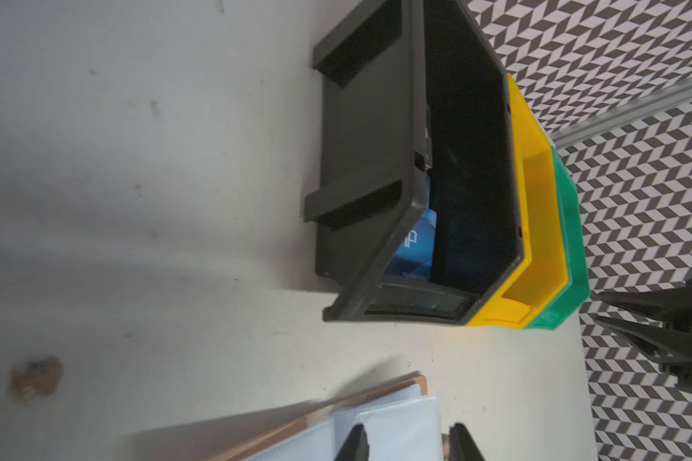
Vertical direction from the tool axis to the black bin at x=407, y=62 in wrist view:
up
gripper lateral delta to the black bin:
right by 0.3 inches
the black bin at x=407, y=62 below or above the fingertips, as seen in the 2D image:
above
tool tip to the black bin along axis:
3.7 inches
